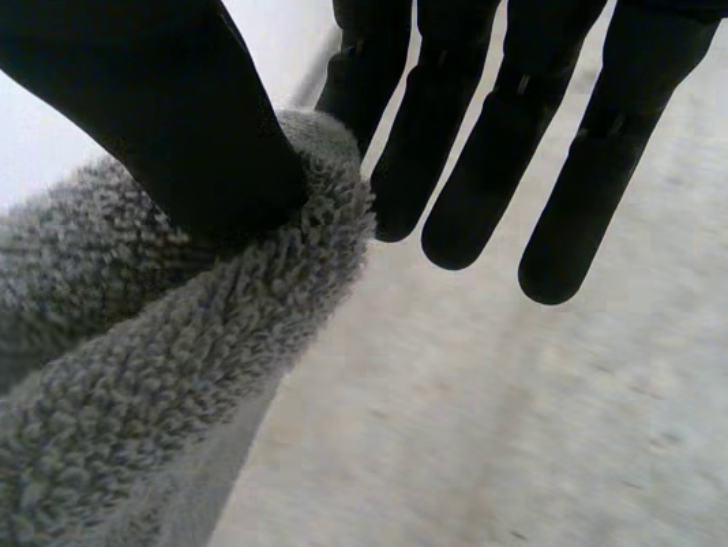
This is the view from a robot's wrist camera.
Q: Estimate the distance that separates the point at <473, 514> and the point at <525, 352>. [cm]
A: 19.2 centimeters.
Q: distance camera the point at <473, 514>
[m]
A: 0.573 meters.
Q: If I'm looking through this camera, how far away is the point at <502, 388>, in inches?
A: 24.5 inches.
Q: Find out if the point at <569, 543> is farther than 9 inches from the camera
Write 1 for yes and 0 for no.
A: 1
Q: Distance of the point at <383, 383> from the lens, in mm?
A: 695 millimeters.
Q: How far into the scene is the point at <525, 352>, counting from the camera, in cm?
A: 63.0 centimeters.
